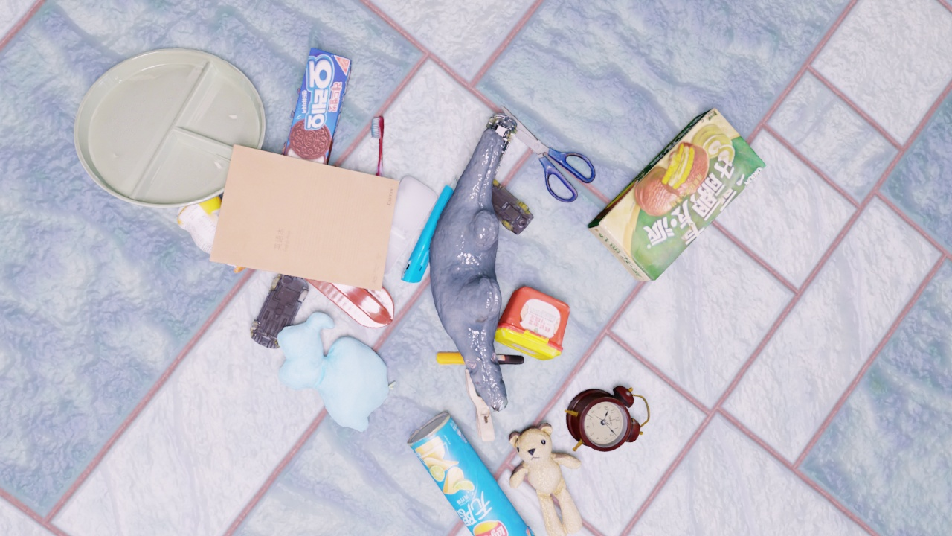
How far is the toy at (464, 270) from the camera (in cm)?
89.0
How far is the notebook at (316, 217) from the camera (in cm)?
86.1
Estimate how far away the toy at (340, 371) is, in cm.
90.9
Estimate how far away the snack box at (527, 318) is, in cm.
93.0
